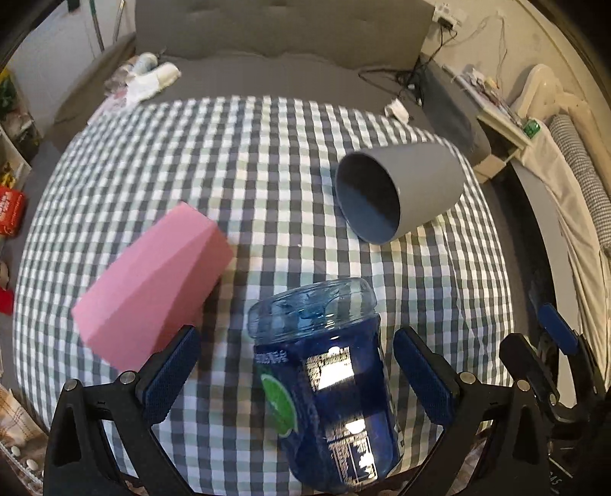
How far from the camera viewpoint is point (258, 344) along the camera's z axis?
4.09 inches

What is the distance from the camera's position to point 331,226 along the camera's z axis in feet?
0.606

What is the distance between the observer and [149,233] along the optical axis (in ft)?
0.362

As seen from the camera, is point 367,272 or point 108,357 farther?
point 367,272

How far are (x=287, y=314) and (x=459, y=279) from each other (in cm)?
18.8

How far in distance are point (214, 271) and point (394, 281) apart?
0.132 m

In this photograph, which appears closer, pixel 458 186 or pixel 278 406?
pixel 278 406

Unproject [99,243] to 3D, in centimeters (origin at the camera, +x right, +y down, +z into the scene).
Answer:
(-17.0, -1.5, 14.9)

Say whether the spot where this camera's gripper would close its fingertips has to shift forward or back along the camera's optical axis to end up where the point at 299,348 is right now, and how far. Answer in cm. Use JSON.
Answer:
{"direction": "back", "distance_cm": 4.0}

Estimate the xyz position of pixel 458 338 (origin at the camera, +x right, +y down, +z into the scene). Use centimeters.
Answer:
(14.6, 7.0, 16.8)

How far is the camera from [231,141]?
200 millimetres

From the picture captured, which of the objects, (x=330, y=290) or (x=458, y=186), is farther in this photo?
(x=458, y=186)

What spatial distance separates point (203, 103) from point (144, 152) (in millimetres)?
95

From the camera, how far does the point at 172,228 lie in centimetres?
11.4

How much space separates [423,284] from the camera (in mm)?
182

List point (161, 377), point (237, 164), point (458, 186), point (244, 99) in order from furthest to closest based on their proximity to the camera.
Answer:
point (244, 99) > point (237, 164) > point (458, 186) > point (161, 377)

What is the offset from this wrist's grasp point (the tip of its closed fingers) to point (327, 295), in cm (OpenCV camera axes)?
(1.3, -2.0, -3.1)

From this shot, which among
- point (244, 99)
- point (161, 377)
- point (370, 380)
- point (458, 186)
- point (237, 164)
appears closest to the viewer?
point (161, 377)

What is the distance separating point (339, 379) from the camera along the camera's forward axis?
86 mm

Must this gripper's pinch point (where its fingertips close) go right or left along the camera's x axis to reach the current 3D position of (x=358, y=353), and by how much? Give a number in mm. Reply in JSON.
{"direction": "right", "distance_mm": 26}

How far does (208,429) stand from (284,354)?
98 millimetres

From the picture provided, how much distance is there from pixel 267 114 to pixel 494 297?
324 mm

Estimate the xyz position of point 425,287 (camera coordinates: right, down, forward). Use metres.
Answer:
(0.112, 0.022, 0.181)

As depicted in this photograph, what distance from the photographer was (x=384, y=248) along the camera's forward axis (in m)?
0.183

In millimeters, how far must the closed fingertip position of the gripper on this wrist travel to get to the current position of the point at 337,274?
57

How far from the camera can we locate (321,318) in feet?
0.310

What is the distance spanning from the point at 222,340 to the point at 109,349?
0.077 metres
